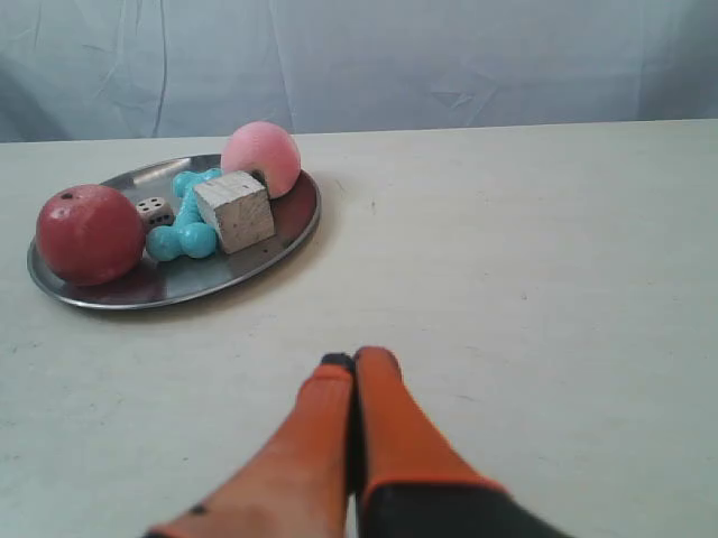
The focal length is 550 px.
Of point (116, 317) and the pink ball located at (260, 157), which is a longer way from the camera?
pink ball located at (260, 157)
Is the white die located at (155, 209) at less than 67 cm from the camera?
yes
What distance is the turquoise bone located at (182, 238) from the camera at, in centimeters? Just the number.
47.7
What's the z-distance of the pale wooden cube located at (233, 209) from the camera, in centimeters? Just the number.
46.9
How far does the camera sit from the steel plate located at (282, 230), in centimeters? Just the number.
51.1
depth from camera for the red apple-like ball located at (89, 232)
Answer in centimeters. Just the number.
43.1
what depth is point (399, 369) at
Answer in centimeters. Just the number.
35.7
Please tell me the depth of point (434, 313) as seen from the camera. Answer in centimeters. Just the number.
40.2
